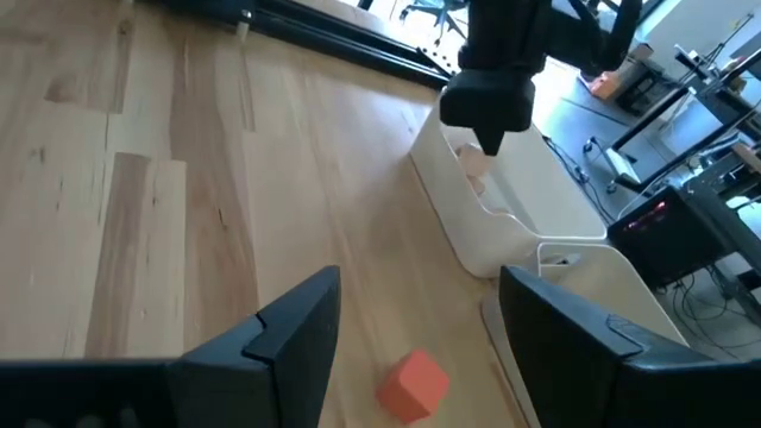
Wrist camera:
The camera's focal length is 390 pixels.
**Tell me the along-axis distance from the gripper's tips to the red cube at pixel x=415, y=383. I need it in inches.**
3.5

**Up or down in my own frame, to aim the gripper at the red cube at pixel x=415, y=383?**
down

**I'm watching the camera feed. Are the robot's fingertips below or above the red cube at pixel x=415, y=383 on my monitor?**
above

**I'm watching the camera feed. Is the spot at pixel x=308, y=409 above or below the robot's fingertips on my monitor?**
below

